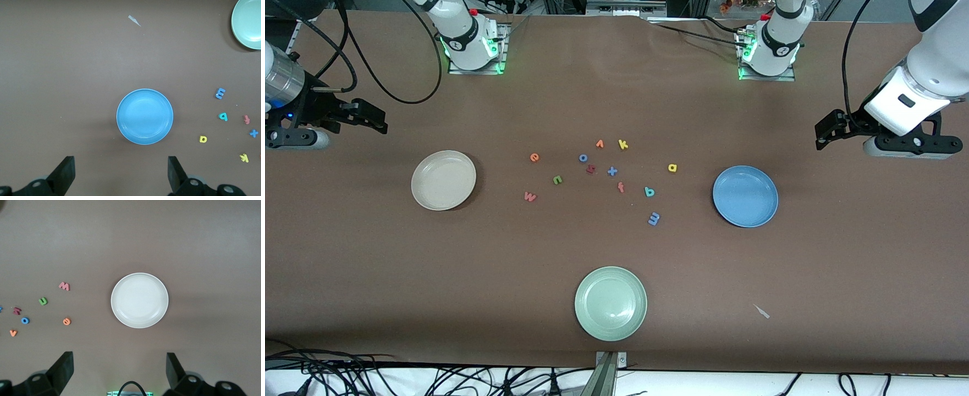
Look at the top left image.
How far ahead, along the approach direction, is the blue plate at (145,116) from the gripper fingers? No need to be exact. Use a full sentence.
In the pointing direction, the distance still to close between the jaws and the blue plate at (145,116) is 40 cm.
what sideways move puts the gripper in line with the blue plate at (145,116)? No need to be exact. Use a full sentence.
I need to move sideways to line up with the blue plate at (145,116), and the move is 6 cm to the right.
